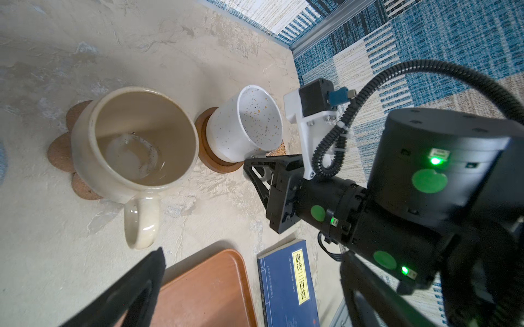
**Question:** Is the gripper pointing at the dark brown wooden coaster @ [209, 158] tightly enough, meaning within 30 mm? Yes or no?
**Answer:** No.

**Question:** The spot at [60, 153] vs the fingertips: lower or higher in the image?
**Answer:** Higher.

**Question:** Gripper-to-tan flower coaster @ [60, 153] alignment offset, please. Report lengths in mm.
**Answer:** 186 to the left, then 10 up

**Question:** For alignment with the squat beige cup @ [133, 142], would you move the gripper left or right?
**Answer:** left

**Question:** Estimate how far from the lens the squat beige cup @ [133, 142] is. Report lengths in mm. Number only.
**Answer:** 226

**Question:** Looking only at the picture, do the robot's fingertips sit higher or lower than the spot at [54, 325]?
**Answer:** Higher.

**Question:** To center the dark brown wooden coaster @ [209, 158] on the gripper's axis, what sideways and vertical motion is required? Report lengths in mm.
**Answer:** 64 to the left, then 44 down

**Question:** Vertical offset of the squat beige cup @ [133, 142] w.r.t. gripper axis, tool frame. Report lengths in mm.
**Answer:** 2 up

